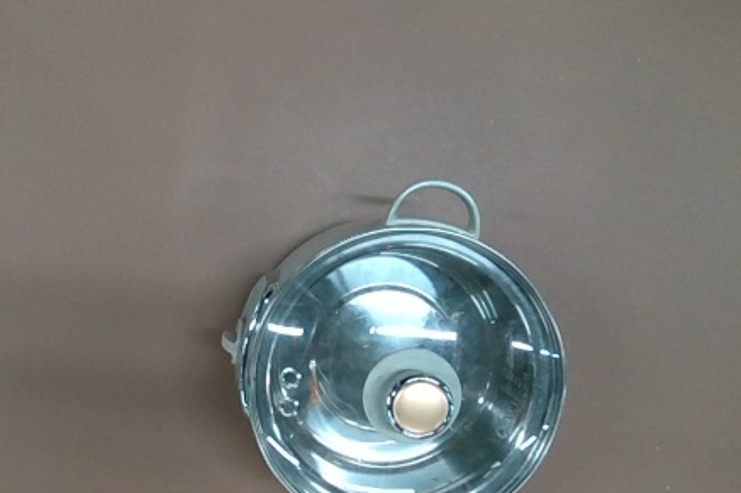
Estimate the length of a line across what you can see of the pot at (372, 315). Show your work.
Physical size ≈ 24.3 cm
Opposite edges: (261, 449), (542, 301)
Apparent size = √((542 − 261)² + (449 − 301)²) = 318 px
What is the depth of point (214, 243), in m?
0.619
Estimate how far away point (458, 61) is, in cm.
60.3
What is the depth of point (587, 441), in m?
0.646
